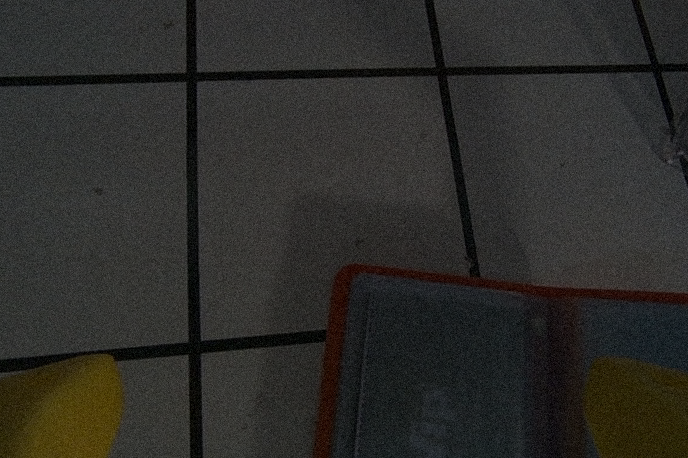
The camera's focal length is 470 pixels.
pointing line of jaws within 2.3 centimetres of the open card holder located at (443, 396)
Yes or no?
No
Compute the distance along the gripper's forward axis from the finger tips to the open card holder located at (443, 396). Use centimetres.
3.8
